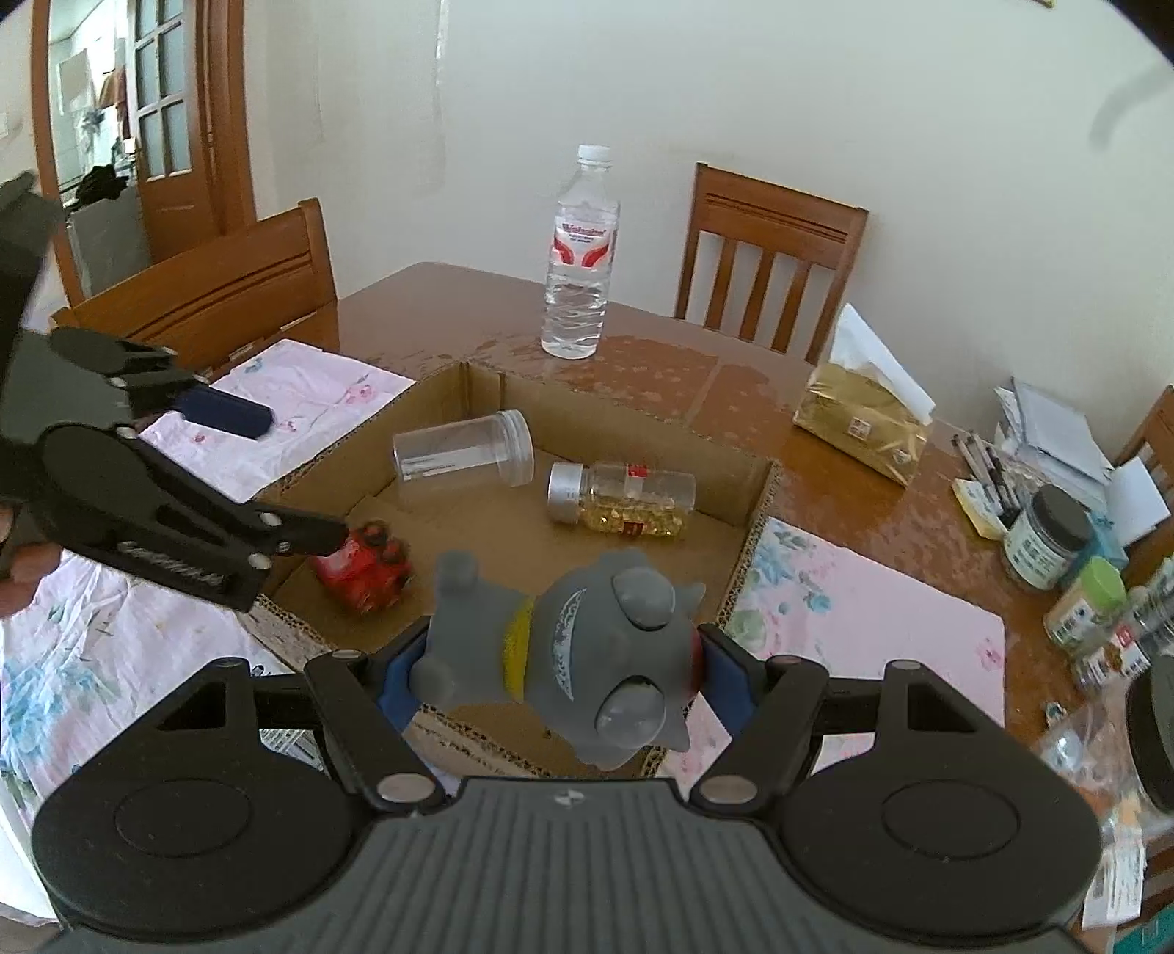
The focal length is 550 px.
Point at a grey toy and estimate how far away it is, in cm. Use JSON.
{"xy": [601, 654], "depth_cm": 10.4}
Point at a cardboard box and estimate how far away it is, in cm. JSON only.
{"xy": [523, 551], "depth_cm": 34.3}
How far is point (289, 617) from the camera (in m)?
0.22
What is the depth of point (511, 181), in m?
1.23
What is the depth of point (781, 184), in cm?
97.0
